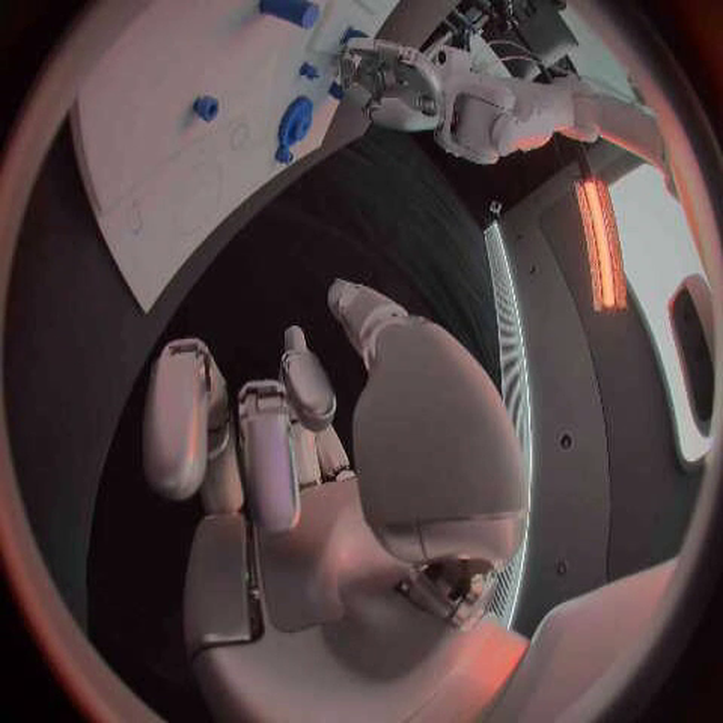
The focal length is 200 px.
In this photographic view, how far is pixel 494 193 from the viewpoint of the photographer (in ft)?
7.150

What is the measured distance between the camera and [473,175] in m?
2.098

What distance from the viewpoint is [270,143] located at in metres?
0.183

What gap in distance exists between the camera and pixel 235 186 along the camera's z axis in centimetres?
18.2

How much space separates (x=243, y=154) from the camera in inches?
6.06

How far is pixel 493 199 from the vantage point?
2235mm

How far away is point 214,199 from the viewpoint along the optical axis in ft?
0.528

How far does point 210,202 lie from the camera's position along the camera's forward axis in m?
0.157
